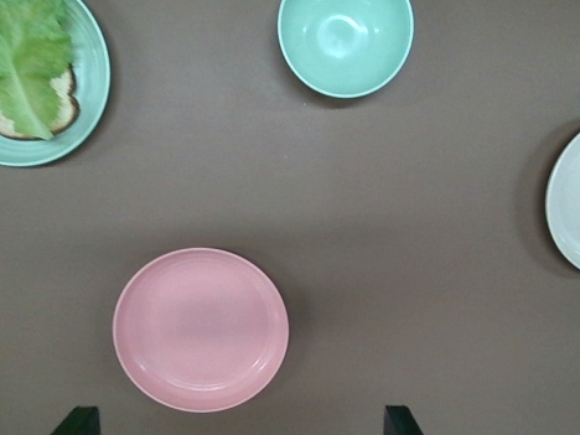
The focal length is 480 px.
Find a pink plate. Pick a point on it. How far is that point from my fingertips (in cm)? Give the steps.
Where the fingertips would meet: at (243, 416), depth ≈ 16.4 cm
Pink plate: at (200, 329), depth ≈ 56.8 cm
Forward = object depth - fingertip depth = 56.8 - 16.4 = 40.4 cm
Right of the fingertips ≈ -7.7 cm
Down from the fingertips ≈ 4.9 cm
Straight-line distance = √(forward² + right² + down²) = √(40.4² + (-7.7)² + 4.9²) = 41.4 cm
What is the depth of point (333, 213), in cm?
55.5
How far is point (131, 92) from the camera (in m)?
0.52
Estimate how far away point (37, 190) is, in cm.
53.1
